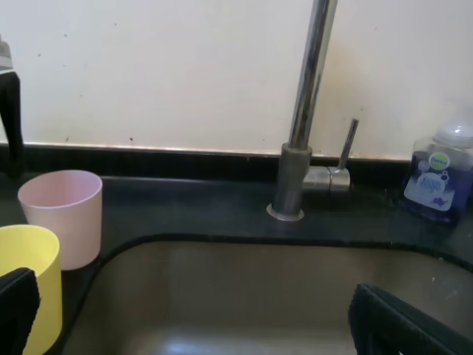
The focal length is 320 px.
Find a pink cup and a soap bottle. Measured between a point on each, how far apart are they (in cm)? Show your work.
Pink cup: pixel (60, 195), depth ≈ 33.5 cm
Soap bottle: pixel (449, 161), depth ≈ 40.6 cm
Offset across the image ≈ 46.5 cm
Depth offset = 40.6 - 33.5 = 7.1 cm
Distance = √(offset across the image² + depth offset²) = √(46.5² + 7.1²) = 47.0 cm
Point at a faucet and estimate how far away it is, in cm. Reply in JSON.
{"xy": [301, 177], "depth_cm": 39.0}
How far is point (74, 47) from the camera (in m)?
0.438
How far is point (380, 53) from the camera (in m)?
0.433
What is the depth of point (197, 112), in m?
0.472
